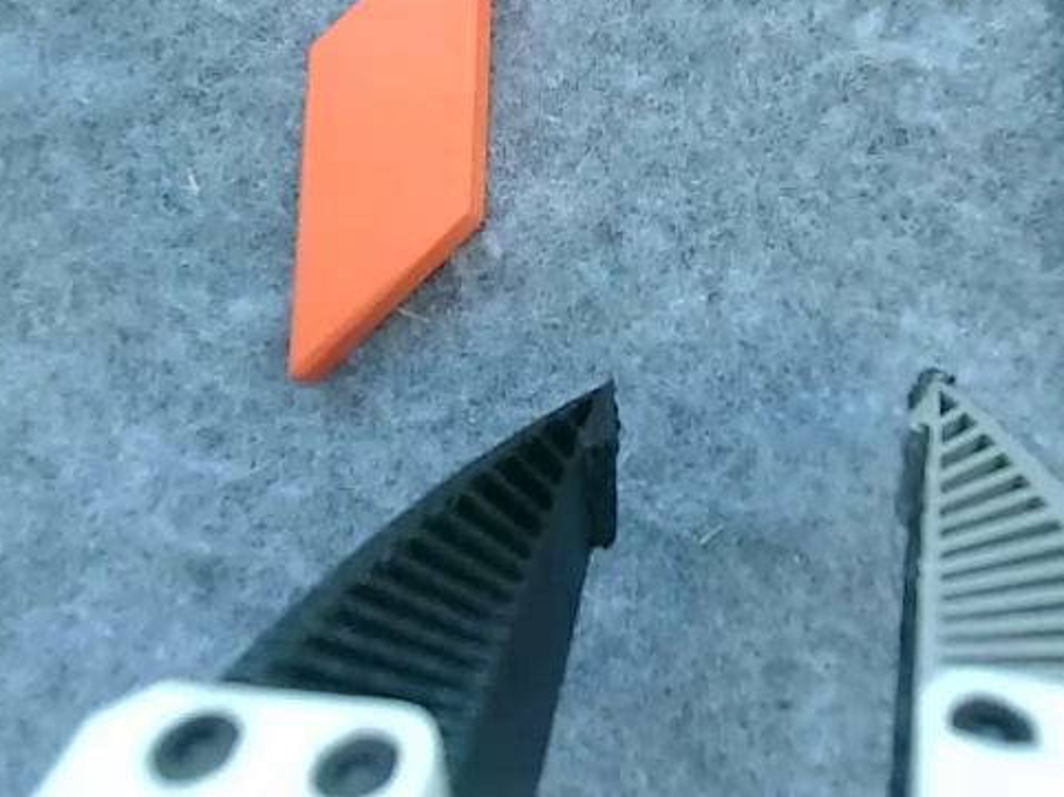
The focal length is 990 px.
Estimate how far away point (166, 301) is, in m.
0.149
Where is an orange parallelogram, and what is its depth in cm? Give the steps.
Location: (398, 73)
Edge pixels: (305, 132), (486, 143)
Size in the image = √((486 − 305)² + (143 − 132)²) = 181 px
Physical size ≈ 2.6 cm
Depth = focal length × physical size ÷ size in the image = 990 × 2.6 ÷ 181 = 14.2 cm
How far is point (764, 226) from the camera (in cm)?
14.0
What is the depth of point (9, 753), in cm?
14.1
